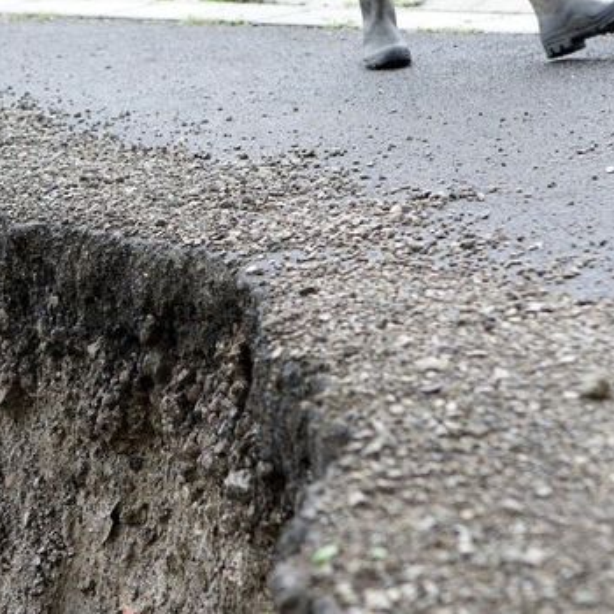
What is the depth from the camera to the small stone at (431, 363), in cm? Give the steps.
Edges: (413, 363), (449, 363)
Physical size across the view ≈ 6.3 cm
Apparent size = 449 - 413 = 36 px
Focal length ≈ 1580 px
Distance from the camera = focal length × physical size / apparent size = 1580 × 6.3 / 36 = 276.5 cm
